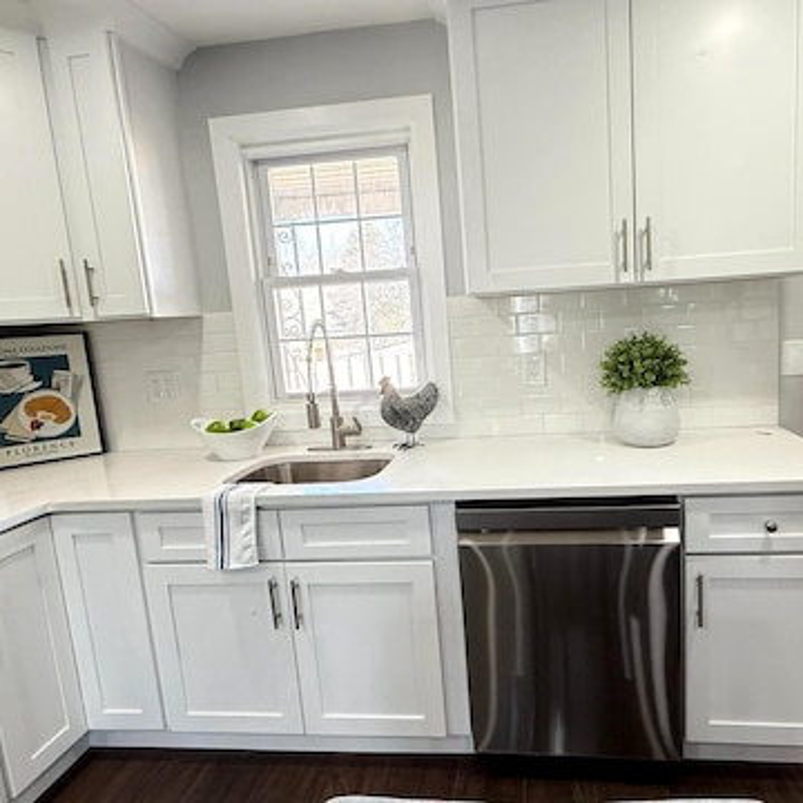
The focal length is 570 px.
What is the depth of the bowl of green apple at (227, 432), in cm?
211.9
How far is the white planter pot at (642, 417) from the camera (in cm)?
189.5
